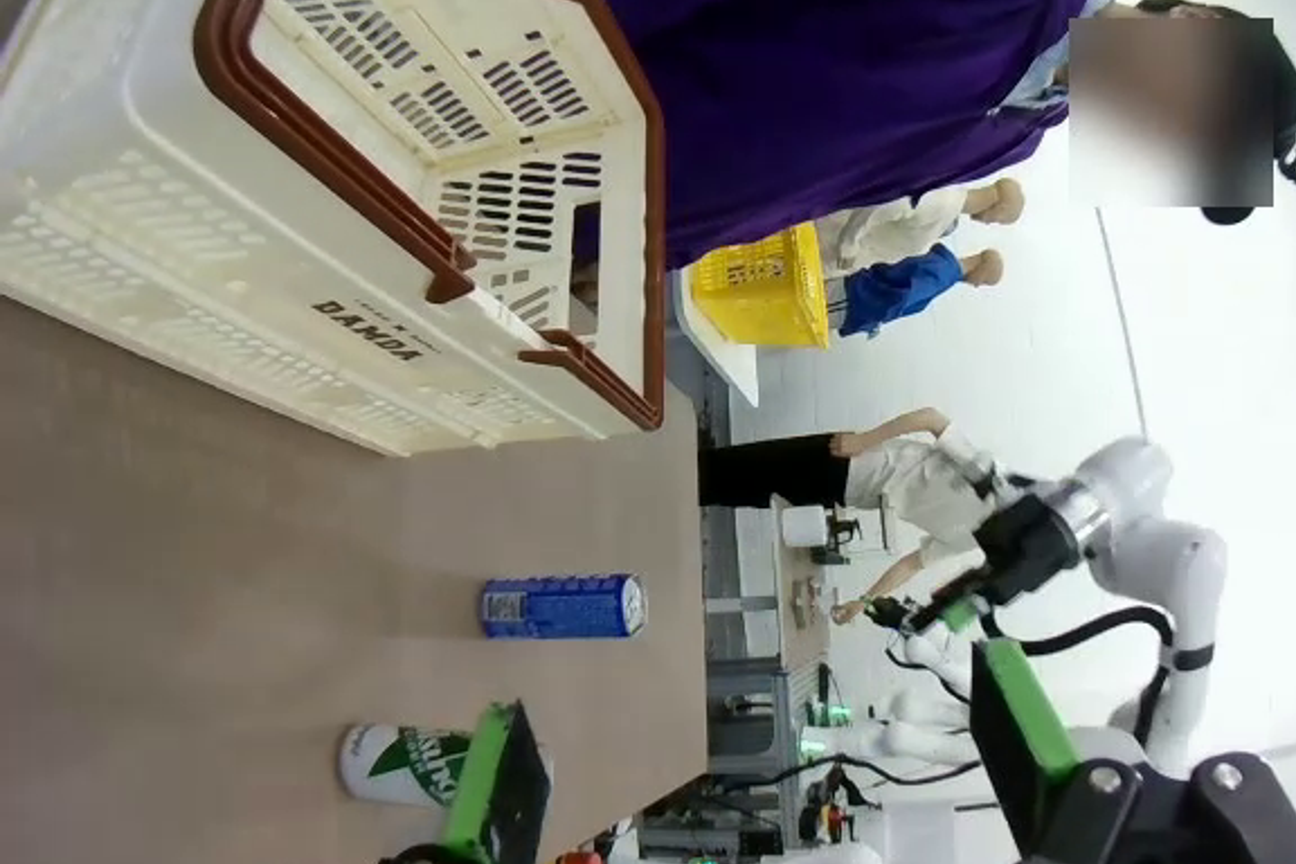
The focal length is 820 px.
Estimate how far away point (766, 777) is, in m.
1.883
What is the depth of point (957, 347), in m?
3.358
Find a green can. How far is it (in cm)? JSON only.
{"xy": [408, 759], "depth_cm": 39.1}
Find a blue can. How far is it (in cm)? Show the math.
Location: (565, 606)
Edges: (562, 577), (562, 637)
Apparent span = 637 - 577 = 60 px
Physical span ~ 4.3 cm
Distance from the camera = focal length * physical span / apparent span = 820 * 4.3 / 60 = 58.8 cm
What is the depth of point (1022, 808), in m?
0.108
